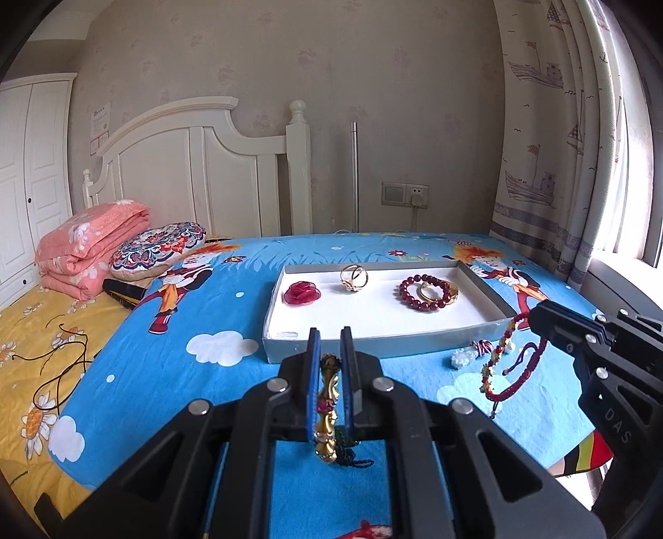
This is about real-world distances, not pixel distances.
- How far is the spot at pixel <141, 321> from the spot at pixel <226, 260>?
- 21.8 cm.
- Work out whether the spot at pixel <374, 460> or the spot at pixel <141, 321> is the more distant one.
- The spot at pixel <141, 321>.
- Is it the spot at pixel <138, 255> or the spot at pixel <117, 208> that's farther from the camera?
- The spot at pixel <117, 208>.
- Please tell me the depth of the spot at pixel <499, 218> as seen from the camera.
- 63.7 cm.
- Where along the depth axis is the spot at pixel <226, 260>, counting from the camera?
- 47.9 cm.
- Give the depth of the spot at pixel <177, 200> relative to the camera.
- 97.0 cm.
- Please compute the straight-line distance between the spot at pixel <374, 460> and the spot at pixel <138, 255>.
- 77.7 cm.
